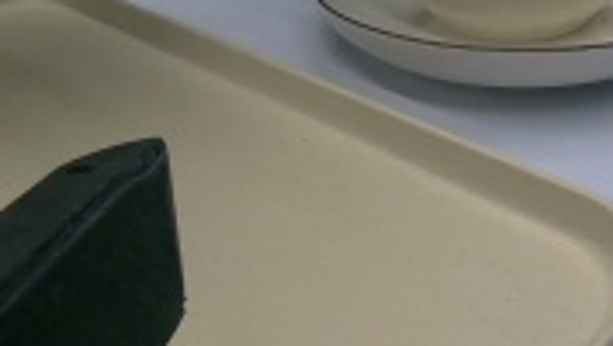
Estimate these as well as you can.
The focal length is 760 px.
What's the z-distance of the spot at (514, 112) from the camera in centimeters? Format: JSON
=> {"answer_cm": 26.4}
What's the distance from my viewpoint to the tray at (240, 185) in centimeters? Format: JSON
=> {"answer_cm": 24.5}
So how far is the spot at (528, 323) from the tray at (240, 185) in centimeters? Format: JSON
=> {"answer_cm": 10.4}
